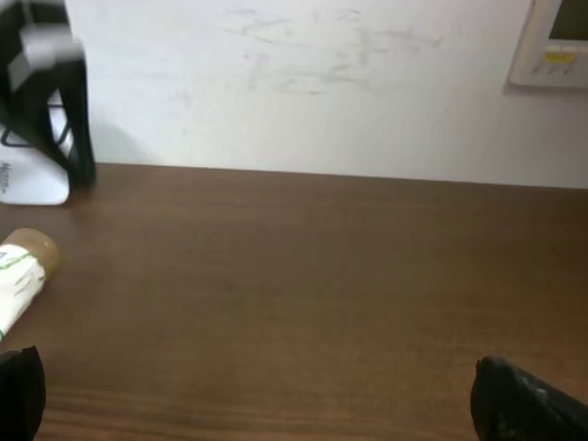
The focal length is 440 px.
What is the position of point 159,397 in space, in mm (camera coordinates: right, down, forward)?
(-89, 118, 282)

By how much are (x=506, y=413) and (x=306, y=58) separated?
527 millimetres

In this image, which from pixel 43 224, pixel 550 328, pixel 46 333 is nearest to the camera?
pixel 46 333

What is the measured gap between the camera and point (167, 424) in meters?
0.266

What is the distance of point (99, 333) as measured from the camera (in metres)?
0.323

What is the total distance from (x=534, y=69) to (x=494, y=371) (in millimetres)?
586

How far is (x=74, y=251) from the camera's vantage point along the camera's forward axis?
0.412m

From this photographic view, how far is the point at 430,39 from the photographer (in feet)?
1.821

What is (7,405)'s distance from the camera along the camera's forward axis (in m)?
0.080

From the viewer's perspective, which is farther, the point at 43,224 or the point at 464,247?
the point at 464,247

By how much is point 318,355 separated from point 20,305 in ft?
0.755

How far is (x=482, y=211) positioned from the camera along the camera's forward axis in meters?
0.581

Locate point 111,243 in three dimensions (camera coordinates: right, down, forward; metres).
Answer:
(-0.188, 0.024, 0.431)

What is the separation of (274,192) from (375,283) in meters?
0.207

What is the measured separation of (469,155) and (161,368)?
0.513 meters

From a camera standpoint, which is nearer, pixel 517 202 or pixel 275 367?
pixel 275 367

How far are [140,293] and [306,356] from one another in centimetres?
15.3

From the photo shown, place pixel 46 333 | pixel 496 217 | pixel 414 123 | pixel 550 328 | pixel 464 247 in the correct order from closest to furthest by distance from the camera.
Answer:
1. pixel 46 333
2. pixel 550 328
3. pixel 464 247
4. pixel 496 217
5. pixel 414 123

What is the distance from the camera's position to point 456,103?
598 millimetres

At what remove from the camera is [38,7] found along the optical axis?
246mm

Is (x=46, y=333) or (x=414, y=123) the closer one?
(x=46, y=333)

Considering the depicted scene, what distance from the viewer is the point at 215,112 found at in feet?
1.910

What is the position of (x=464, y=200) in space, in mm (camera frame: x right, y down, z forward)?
(223, -27, 605)
